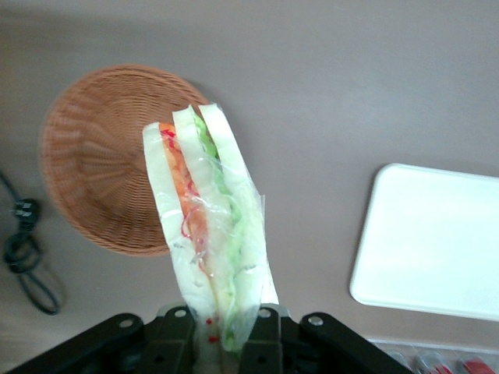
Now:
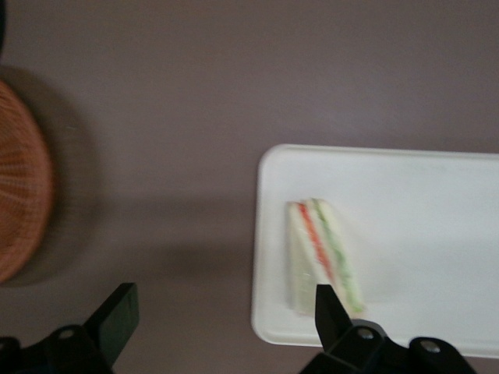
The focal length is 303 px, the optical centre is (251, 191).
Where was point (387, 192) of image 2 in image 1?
[464, 204]
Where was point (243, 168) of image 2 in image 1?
[364, 177]
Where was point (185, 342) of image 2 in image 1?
[297, 299]
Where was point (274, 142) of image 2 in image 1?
[390, 161]
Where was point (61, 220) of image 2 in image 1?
hidden
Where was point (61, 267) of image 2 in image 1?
hidden
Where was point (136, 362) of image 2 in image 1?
hidden
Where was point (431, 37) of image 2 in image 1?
out of view
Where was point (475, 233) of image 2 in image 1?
out of view
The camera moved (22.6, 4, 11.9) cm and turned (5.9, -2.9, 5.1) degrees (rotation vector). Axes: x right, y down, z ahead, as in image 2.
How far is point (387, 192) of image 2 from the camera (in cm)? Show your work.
Same point in image 1: (464, 204)
Lens distortion: small
Without the rotation = (464, 204) rotated by (-5.9, 2.9, -5.1) degrees = (491, 216)
Disparity in x = 491 - 387 = 104 px
Pixels from centre = 491 - 251 = 240 px
Depth = (focal length * move right - pixels from centre * move ahead) / disparity = (303 * 22.6 - 240 * 11.9) / 104 = (6847.8 - 2856) / 104 = 3991.8 / 104 = 38.4 cm
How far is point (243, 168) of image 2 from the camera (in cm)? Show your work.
Same point in image 1: (364, 177)
Lens distortion: small
Without the rotation = (364, 177) rotated by (-5.9, 2.9, -5.1) degrees = (381, 197)
Disparity in x = 381 - 243 = 138 px
Pixels from centre = 381 - 251 = 130 px
Depth = (focal length * move right - pixels from centre * move ahead) / disparity = (303 * 22.6 - 130 * 11.9) / 138 = (6847.8 - 1547) / 138 = 5300.8 / 138 = 38.4 cm
